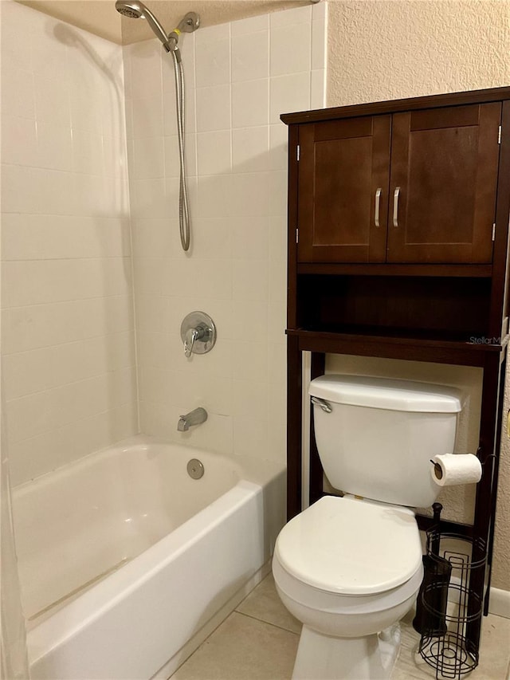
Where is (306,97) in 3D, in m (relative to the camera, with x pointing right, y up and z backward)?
(0.18, 0.85, -1.92)

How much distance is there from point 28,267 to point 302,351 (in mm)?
1022

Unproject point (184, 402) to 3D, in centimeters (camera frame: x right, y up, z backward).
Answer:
(-31, -27, -238)

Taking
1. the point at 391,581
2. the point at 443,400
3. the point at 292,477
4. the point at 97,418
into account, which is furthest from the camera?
the point at 97,418

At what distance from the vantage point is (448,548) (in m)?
1.95

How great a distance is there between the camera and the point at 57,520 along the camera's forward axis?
2.02 meters

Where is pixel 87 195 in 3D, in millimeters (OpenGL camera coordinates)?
(-664, 571, -2160)

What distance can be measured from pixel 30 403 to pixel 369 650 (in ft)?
4.59

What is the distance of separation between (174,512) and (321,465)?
2.23 feet

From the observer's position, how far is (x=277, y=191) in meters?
2.02

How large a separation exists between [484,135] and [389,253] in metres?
0.39

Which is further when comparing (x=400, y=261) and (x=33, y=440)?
(x=33, y=440)

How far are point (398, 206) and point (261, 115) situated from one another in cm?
72

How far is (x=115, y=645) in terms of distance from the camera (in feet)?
4.62

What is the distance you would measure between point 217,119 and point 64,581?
5.88 ft

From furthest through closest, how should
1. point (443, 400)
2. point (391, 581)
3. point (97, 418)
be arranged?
point (97, 418) > point (443, 400) > point (391, 581)

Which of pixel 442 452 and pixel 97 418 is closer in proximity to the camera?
pixel 442 452

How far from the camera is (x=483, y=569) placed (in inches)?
65.0

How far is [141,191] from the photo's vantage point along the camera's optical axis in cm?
232

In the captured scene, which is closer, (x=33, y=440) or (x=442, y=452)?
(x=442, y=452)

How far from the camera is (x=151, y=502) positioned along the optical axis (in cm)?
230

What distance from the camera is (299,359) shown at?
184cm

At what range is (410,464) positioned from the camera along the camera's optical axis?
1714 mm
